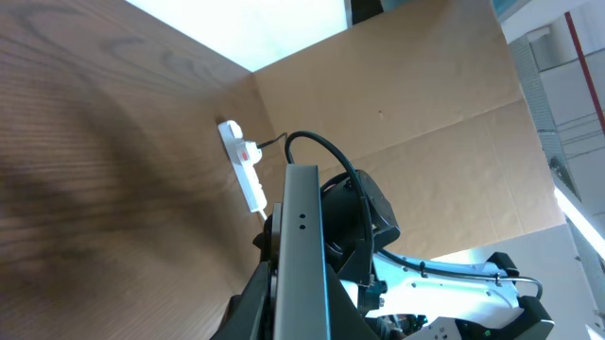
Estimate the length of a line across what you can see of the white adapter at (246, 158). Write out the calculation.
True span ~ 20.9 cm
Opposite edges: (231, 120), (265, 205)
Apparent span = sqrt((265 - 231)**2 + (205 - 120)**2) = 92 px
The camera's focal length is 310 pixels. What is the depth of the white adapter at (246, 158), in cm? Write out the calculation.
Distance = focal length * true span / apparent span = 310 * 20.9 / 92 = 70.4 cm
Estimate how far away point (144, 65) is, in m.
0.490
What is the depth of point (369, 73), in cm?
100.5
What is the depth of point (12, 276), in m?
0.231
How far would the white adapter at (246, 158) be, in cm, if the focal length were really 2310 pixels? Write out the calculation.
Distance = focal length * true span / apparent span = 2310 * 20.9 / 92 = 524.8 cm
